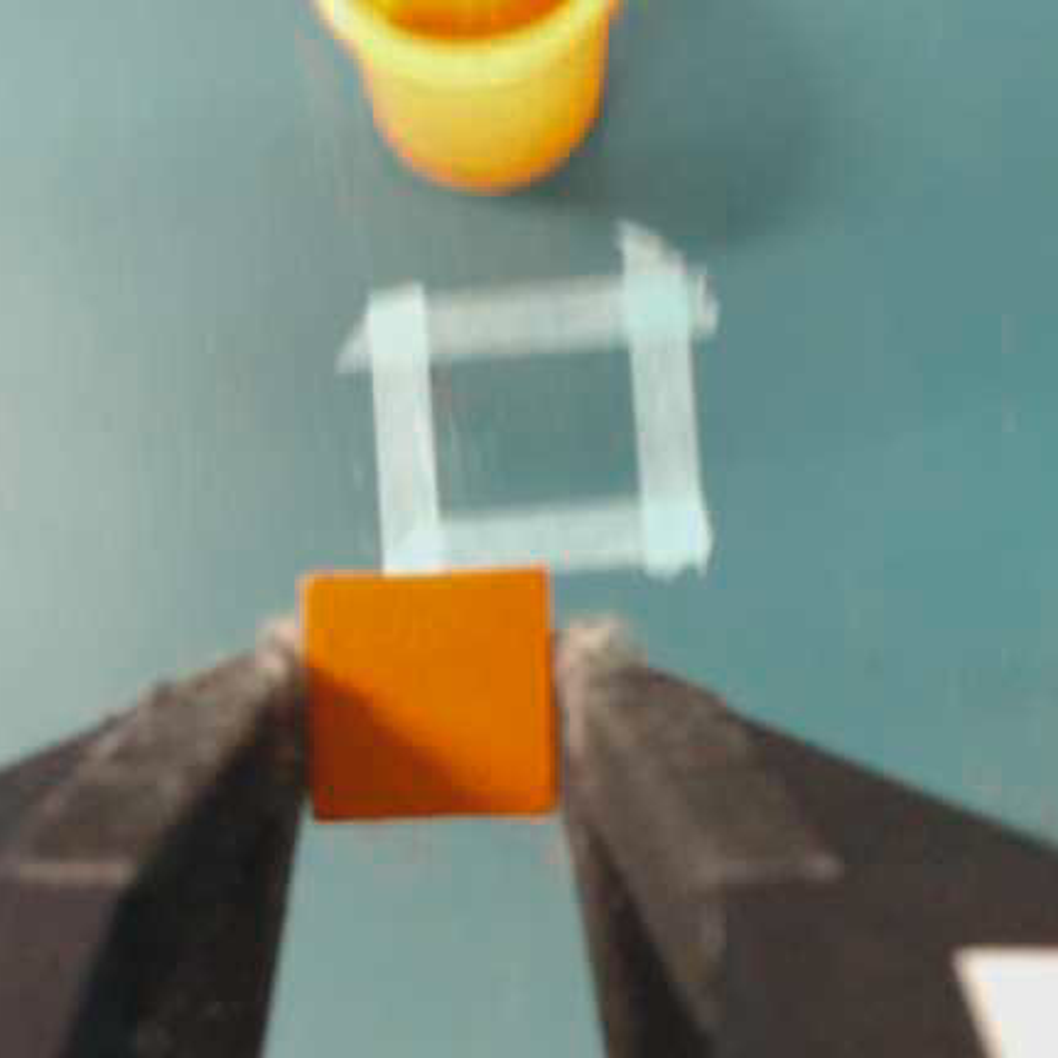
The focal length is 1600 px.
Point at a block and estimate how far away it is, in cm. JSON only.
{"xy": [428, 668], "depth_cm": 15.4}
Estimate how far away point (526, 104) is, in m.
0.294
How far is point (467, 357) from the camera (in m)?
0.328
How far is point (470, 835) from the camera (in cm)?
31.3
